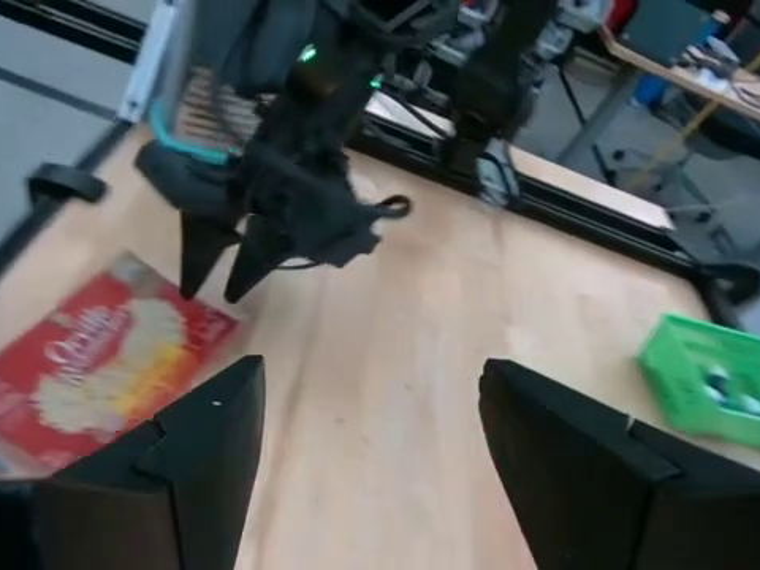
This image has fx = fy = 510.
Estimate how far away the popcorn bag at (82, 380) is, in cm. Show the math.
Real size ≈ 14.9 cm
Edge pixels: (2, 444), (184, 299)
Apparent size = √((184 − 2)² + (444 − 299)²) = 233 px
Distance = focal length × real size ÷ apparent size = 510 × 14.9 ÷ 233 = 32.6 cm
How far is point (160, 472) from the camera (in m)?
0.060
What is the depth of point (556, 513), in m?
0.077
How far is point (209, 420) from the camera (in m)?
0.075
